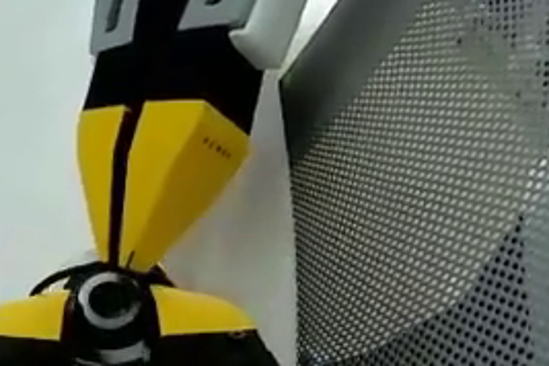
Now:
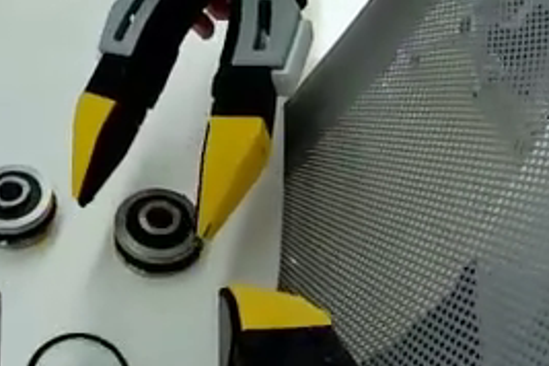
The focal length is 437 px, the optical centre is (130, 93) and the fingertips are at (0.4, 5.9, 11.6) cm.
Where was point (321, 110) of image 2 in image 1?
[330, 86]
